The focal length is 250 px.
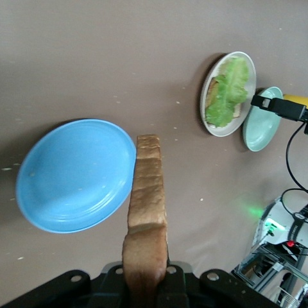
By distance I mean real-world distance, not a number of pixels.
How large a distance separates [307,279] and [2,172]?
2.065 m

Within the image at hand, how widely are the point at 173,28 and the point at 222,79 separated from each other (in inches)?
6.29

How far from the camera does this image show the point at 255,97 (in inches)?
23.73

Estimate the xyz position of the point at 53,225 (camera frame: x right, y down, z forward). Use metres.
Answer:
(-0.161, 0.115, 0.406)

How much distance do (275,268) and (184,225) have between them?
1.597 meters

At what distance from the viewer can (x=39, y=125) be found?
35.5cm

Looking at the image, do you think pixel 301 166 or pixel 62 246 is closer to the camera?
pixel 62 246

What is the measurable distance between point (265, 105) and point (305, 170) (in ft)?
2.944

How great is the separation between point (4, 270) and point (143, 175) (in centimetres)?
37.7

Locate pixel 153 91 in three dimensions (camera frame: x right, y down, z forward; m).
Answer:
(0.000, -0.115, 0.459)

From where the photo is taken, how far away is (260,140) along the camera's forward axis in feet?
2.548

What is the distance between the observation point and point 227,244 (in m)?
0.939

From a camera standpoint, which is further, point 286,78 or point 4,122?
point 286,78

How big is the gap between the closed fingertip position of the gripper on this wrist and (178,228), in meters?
0.533

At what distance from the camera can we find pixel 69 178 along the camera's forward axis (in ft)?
1.336

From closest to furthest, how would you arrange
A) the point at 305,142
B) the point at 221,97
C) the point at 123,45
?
1. the point at 123,45
2. the point at 221,97
3. the point at 305,142

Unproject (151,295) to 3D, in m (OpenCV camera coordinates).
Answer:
(-0.001, 0.061, 0.106)

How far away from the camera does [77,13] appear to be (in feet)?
1.099

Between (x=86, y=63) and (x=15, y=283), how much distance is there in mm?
373

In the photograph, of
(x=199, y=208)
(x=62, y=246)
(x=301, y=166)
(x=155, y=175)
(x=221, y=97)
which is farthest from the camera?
(x=301, y=166)

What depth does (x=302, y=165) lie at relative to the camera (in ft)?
3.967

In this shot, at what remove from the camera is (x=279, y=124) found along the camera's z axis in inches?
33.79

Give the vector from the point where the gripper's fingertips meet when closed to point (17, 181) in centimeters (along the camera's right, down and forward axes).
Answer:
(-18.1, -2.6, 17.8)

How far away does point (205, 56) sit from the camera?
509 mm

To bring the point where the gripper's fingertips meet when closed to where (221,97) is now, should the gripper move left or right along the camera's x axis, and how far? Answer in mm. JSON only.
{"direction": "right", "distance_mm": 151}

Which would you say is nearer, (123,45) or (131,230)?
(131,230)

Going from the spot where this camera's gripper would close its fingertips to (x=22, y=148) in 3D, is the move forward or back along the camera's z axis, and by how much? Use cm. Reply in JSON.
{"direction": "forward", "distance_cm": 18.8}
